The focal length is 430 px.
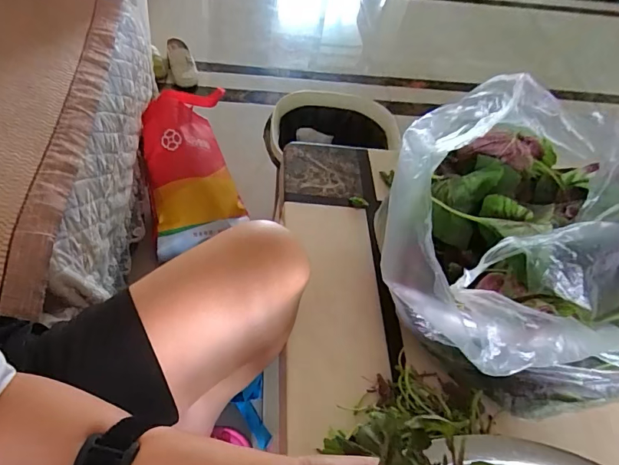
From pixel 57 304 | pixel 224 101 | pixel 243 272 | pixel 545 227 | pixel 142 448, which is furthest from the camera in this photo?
pixel 224 101

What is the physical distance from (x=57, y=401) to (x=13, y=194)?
405 mm

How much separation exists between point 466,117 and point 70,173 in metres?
0.524

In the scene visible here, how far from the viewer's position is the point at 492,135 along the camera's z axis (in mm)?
577

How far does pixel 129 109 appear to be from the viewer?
0.857m

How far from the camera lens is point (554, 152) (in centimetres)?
59.7

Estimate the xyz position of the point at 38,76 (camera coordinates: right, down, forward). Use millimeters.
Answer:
(-471, -269, 710)

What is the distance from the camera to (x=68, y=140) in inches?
24.82

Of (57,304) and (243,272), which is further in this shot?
(57,304)

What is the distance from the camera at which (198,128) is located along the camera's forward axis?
42.85 inches

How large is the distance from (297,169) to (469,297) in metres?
0.395

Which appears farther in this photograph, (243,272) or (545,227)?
(545,227)

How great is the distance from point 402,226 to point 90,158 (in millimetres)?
501

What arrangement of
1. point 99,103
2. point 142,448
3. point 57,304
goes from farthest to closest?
point 99,103 > point 57,304 > point 142,448

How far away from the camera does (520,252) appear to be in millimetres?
476

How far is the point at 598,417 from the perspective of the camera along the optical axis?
52.2 centimetres

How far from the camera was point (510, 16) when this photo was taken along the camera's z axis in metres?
2.588

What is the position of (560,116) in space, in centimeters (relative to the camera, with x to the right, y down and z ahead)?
(27.8, -12.7, 55.6)

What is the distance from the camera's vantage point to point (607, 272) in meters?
0.475

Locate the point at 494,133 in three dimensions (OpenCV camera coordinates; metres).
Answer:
(0.217, -0.114, 0.577)

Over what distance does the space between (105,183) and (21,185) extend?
0.159m

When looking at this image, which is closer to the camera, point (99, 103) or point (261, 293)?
point (261, 293)

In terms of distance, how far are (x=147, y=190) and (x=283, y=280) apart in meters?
0.722
